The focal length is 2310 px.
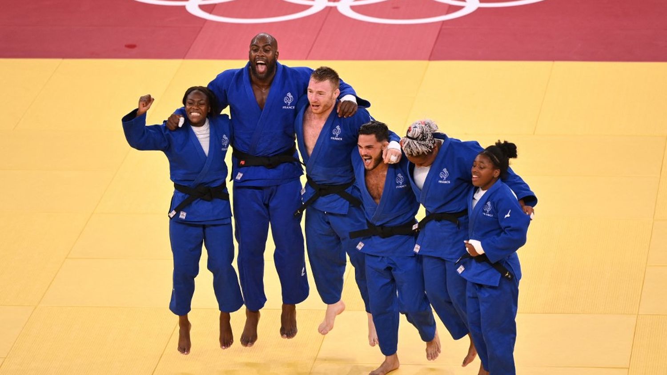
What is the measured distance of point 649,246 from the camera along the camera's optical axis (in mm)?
19000

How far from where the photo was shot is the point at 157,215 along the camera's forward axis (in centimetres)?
2100

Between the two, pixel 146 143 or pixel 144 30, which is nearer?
pixel 146 143

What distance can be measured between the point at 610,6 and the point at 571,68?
2.93 meters

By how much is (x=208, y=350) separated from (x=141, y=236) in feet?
11.1

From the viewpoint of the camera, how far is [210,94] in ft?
51.7

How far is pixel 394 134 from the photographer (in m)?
15.5

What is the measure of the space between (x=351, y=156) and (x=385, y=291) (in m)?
1.02

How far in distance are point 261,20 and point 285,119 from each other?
1189 centimetres

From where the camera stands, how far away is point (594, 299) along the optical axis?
17.7 meters

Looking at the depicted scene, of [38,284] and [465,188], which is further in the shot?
[38,284]

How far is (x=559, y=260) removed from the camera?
18.8 m

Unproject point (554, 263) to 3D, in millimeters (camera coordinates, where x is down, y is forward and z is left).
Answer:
(616, 18750, -1789)

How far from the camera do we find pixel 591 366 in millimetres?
16047

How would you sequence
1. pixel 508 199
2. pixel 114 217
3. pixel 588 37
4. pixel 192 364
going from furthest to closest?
pixel 588 37
pixel 114 217
pixel 192 364
pixel 508 199

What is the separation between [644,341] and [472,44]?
34.0ft

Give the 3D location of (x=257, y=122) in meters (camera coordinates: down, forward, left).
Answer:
(-0.45, 16.03, 0.53)

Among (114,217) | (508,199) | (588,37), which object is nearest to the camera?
(508,199)

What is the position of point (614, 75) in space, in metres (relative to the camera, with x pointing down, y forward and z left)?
(-1.20, 24.78, -3.01)

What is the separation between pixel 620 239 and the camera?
1923cm

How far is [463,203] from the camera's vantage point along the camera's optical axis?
14.9 meters

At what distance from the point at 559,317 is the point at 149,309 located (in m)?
3.30
